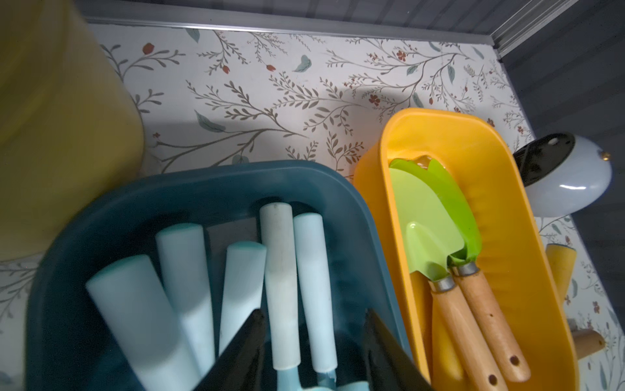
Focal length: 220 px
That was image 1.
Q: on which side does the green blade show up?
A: right
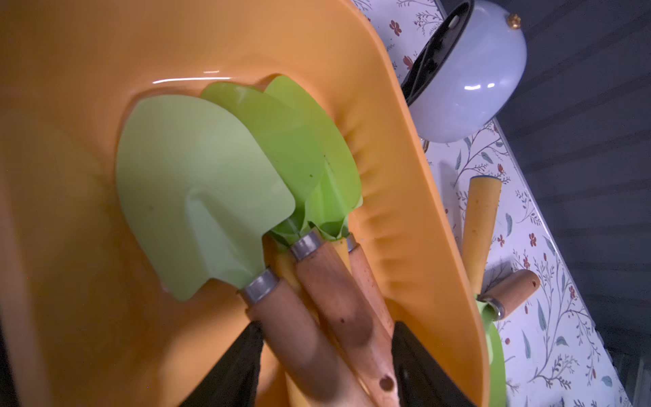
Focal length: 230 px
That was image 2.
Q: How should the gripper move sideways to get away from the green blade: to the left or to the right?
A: right
